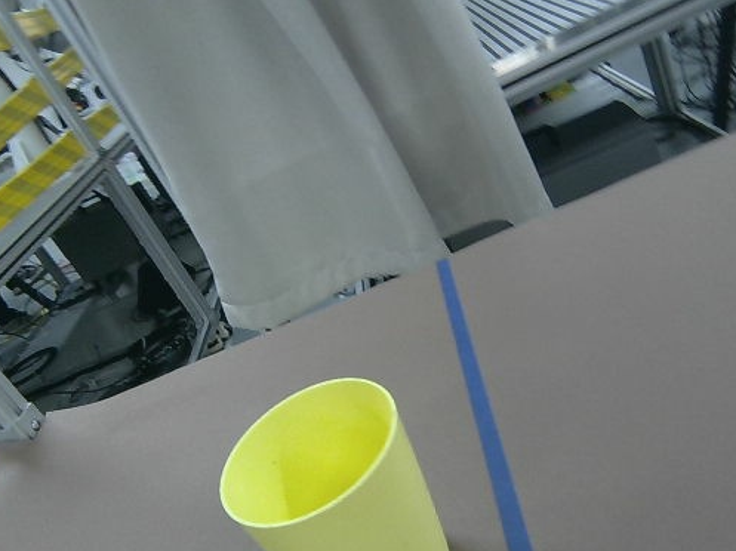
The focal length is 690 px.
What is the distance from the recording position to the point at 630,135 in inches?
50.60

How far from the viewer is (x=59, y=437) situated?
1.848 ft

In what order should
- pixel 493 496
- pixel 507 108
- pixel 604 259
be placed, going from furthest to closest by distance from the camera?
pixel 507 108
pixel 604 259
pixel 493 496

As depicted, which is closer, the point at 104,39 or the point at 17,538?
the point at 17,538

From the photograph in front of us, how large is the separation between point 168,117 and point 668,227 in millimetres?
813

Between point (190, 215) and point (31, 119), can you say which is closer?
point (190, 215)

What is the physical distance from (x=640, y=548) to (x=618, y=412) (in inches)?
3.03

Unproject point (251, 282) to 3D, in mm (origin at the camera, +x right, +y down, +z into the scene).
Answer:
(-196, 11, 1150)

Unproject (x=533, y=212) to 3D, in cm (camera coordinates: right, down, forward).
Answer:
(24.7, -9.4, 102.9)

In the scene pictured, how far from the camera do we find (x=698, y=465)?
0.287 meters

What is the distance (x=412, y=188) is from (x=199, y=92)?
0.357 m

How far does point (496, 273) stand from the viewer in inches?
19.11

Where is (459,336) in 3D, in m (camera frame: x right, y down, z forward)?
(0.059, 0.039, 0.440)

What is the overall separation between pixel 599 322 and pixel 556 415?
0.074 meters

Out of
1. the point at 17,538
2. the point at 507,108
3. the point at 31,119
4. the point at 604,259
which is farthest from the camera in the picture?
the point at 31,119

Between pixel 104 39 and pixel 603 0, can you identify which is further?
pixel 603 0

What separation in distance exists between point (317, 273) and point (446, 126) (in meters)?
0.324

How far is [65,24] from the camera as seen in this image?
100.8 centimetres

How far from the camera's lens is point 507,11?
130.4cm

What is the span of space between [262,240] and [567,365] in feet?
2.700

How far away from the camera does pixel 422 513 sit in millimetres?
270

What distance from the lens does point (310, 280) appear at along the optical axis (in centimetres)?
116.5

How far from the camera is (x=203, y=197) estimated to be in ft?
3.605
